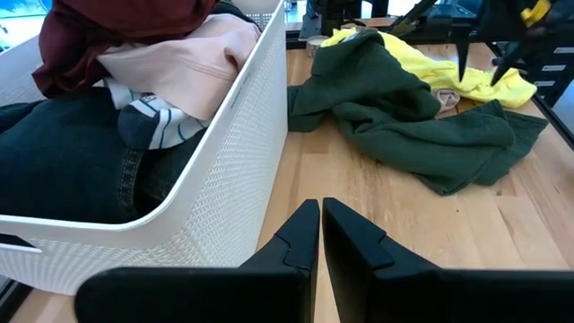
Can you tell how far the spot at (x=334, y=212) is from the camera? 3.5 inches
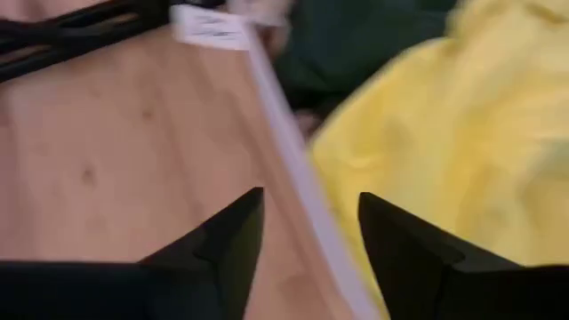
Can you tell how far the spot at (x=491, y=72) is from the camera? 6.1 inches
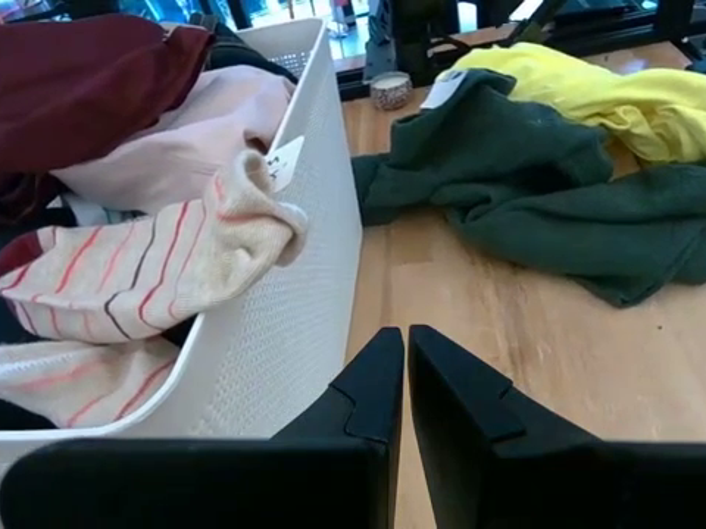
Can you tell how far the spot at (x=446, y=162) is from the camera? 18.3 inches
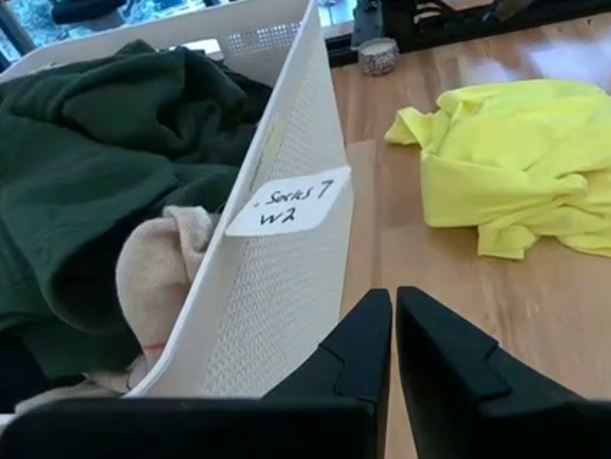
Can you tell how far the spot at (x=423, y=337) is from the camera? 3.1 inches
